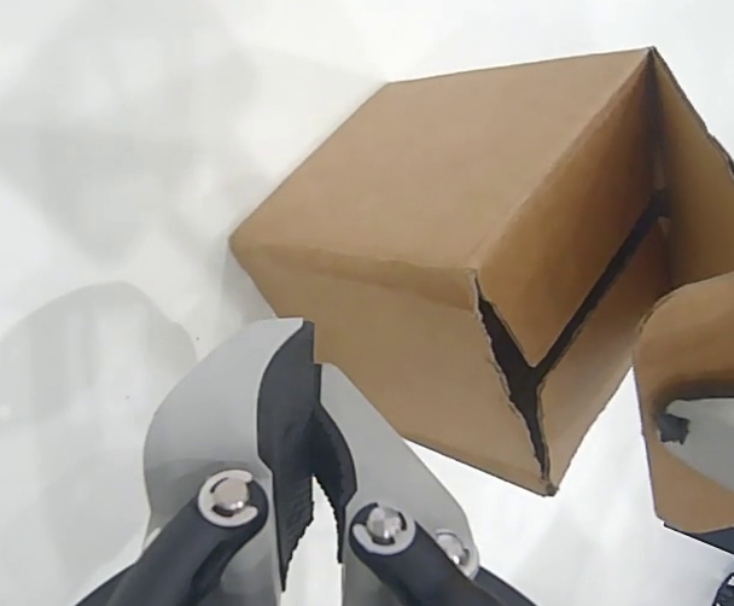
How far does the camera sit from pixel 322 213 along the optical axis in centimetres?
15.2

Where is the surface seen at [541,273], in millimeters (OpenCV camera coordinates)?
(37, -6, 129)

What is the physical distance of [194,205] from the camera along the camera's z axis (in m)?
0.157

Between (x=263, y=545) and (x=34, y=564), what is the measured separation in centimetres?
9.9

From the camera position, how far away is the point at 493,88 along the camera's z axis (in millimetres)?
165

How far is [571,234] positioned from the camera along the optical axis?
135 mm

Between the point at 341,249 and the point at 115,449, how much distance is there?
0.269 ft

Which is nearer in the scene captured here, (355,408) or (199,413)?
(199,413)

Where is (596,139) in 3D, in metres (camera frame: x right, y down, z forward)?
(0.050, -0.035, 0.135)

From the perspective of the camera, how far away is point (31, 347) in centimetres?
12.9

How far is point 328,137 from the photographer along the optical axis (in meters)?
0.188

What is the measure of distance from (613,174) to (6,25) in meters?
0.138

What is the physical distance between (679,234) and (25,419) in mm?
167

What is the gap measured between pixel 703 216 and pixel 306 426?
10.0cm

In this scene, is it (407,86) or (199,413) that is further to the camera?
(407,86)

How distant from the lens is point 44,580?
13.7cm

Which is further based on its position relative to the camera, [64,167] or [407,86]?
[407,86]

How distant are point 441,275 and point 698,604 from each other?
614.5 centimetres

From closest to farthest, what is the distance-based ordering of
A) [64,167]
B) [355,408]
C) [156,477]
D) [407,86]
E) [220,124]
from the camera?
[156,477] → [355,408] → [64,167] → [220,124] → [407,86]

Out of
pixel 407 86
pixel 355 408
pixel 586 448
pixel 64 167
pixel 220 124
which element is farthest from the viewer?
pixel 586 448

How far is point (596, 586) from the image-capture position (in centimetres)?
46.4

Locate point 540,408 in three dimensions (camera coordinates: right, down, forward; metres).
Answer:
(0.040, 0.025, 0.137)

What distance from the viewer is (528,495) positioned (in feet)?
1.115
